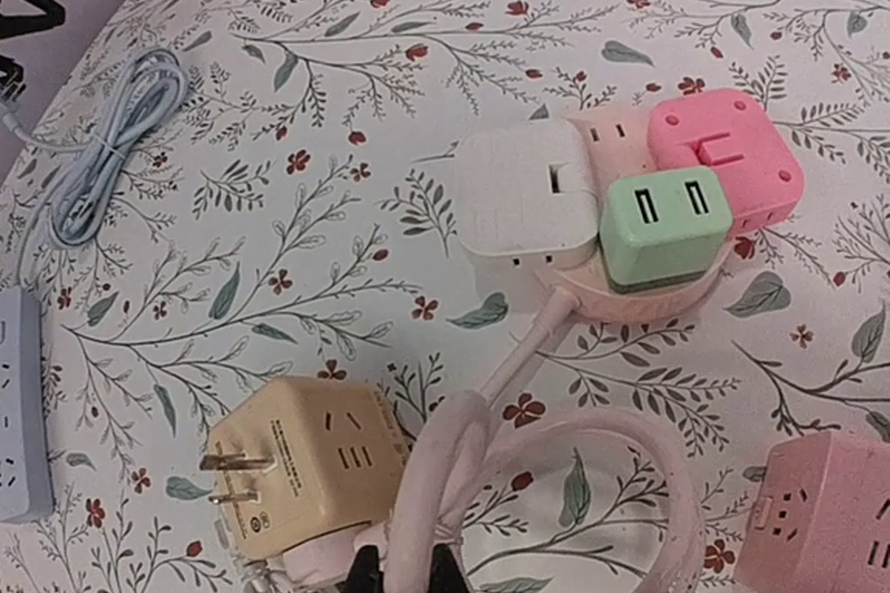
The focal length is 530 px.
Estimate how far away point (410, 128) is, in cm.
29.2
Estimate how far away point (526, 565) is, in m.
0.192
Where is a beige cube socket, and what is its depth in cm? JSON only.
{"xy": [328, 437], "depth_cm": 18.4}
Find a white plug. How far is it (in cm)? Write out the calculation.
Location: (527, 201)
Edge pixels: (458, 200), (595, 191)
Size in the image = sqrt((595 - 458)**2 + (200 - 191)**2) = 137 px
Real size ~ 5.6 cm
Distance = focal length * real size / size in the image = 530 * 5.6 / 137 = 21.7 cm
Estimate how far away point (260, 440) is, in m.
0.183
